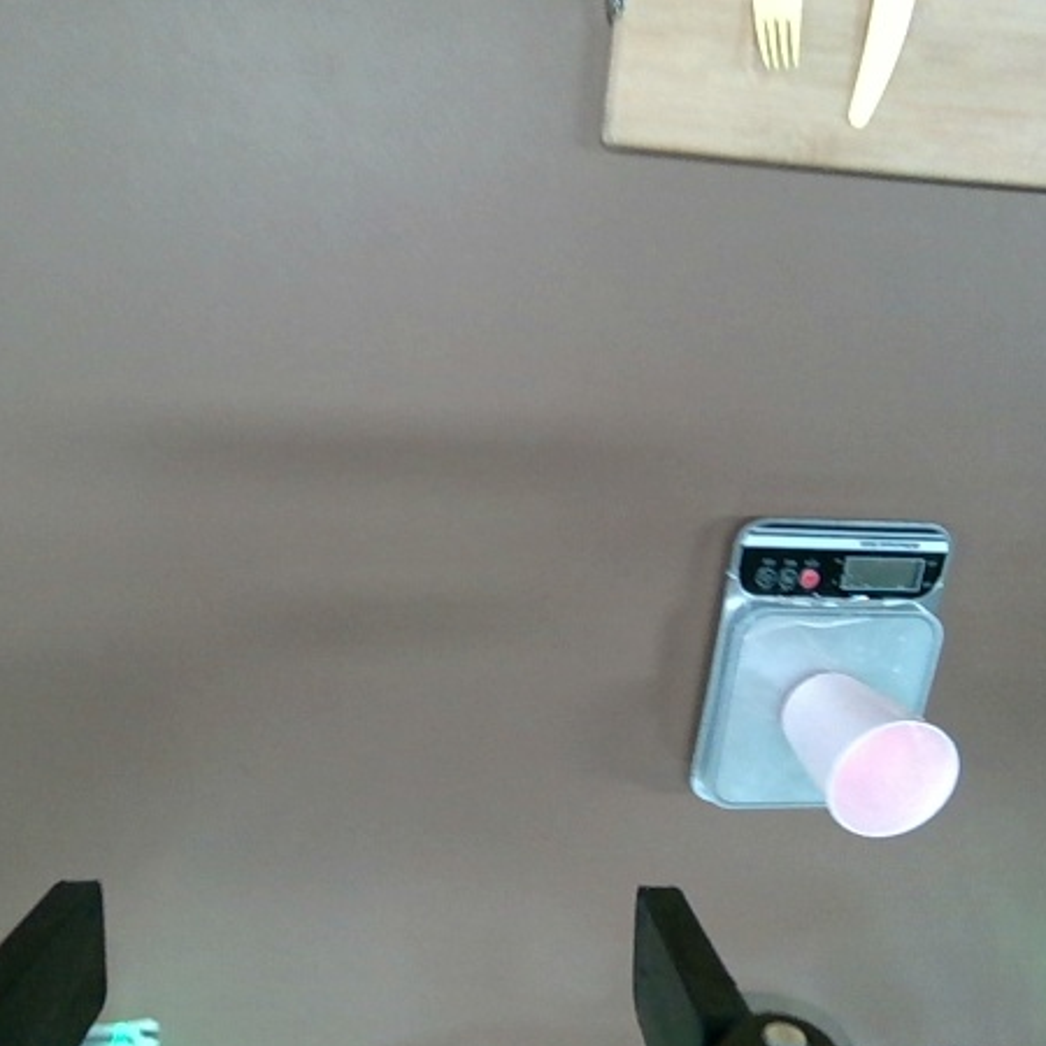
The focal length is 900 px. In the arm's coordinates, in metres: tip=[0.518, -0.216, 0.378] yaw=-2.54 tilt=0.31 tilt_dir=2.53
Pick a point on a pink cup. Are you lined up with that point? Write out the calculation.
Pink cup: at (884, 770)
Going straight down, the gripper lands at: (335, 430)
Error right in the picture ≈ 0.293 m
Error up in the picture ≈ -0.176 m
Picture right, in the arm's axes = (cos(yaw), sin(yaw)) = (cos(-2.54), sin(-2.54)) = (-0.824, -0.566)
Picture up, in the arm's axes = (-sin(yaw), cos(yaw)) = (0.566, -0.824)
Move = error right · picture right + error up · picture up = 0.293 · (-0.824, -0.566) + (-0.176) · (0.566, -0.824) = (-0.341, -0.021) m
Target = tip + move = (0.518, -0.216) + (-0.341, -0.021) = (0.177, -0.237) m
Length of the move = √((-0.341)² + (-0.021)²) = 0.342 m
Lined up (within 0.02 m)? 0.342 ≥ 0.02, so no
